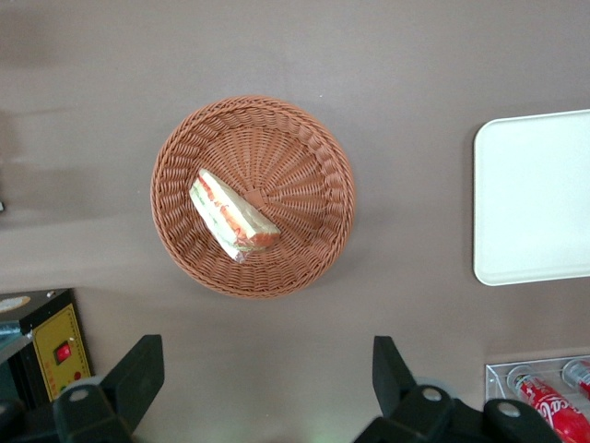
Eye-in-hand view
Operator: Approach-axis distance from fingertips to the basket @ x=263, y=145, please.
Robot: About 394 millimeters
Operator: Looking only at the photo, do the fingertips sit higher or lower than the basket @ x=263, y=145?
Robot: Lower
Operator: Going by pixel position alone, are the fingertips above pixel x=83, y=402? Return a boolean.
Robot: True
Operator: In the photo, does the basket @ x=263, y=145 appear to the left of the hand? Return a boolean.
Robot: True
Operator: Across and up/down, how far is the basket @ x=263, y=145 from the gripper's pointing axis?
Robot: Left by 37 millimeters, up by 109 millimeters
